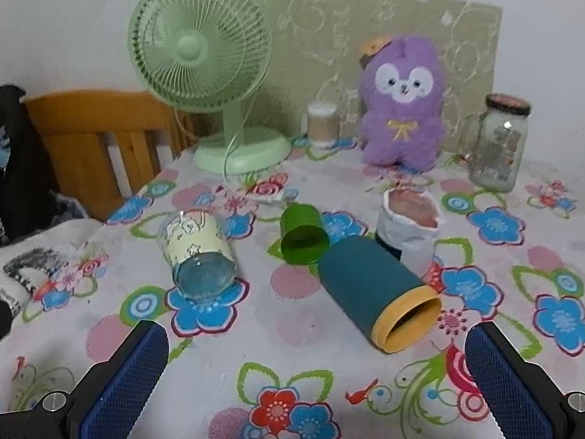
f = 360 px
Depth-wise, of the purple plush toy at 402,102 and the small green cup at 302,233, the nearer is the small green cup.
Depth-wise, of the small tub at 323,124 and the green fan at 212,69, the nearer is the green fan.
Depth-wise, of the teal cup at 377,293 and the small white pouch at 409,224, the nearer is the teal cup.
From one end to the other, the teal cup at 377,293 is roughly 12.0 cm.
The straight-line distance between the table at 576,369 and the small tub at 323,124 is 53.9 cm.
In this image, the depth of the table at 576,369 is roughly 24.8 cm.
